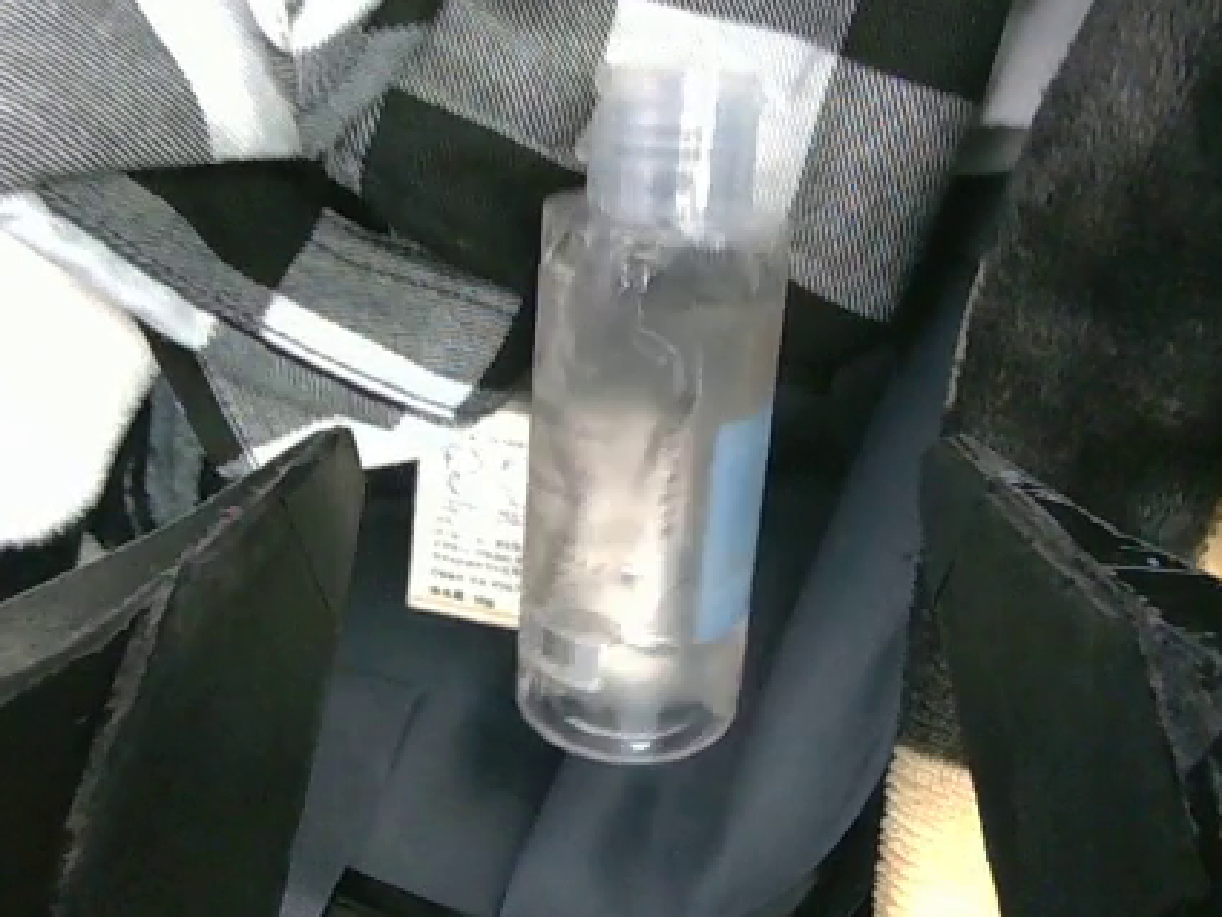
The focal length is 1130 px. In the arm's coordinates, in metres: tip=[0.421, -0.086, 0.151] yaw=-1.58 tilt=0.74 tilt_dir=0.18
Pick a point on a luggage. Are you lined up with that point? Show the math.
Luggage: at (829, 639)
Where the gripper would land, going straight down: (673, 423)
Error right in the picture ≈ 0.023 m
Error up in the picture ≈ -0.046 m
Picture right, in the arm's axes = (cos(yaw), sin(yaw)) = (cos(-1.58), sin(-1.58)) = (-0.009, -1.000)
Picture up, in the arm's axes = (-sin(yaw), cos(yaw)) = (1.000, -0.009)
Move = error right * picture right + error up * picture up = 0.023 * (-0.009, -1.000) + (-0.046) * (1.000, -0.009) = (-0.046, -0.023) m
New position = tip + move = (0.421, -0.086) + (-0.046, -0.023) = (0.375, -0.109) m
Length of the move = sqrt((-0.046)^2 + (-0.023)^2) = 0.051 m
Lined up (within 0.02 m)? 0.051 >= 0.02, so no
